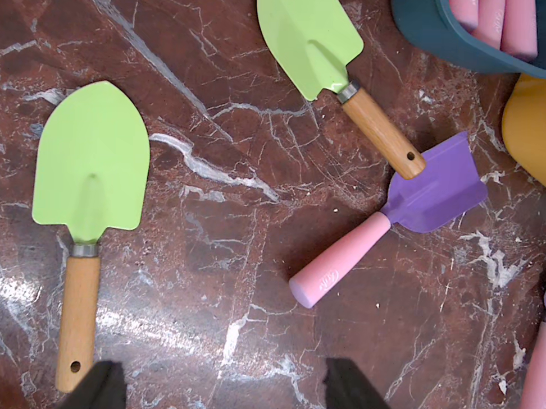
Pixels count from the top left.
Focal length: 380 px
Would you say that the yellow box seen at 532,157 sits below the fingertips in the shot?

no

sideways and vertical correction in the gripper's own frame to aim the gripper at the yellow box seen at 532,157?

right by 284 millimeters; down by 62 millimeters

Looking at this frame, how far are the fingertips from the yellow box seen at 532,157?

383 millimeters

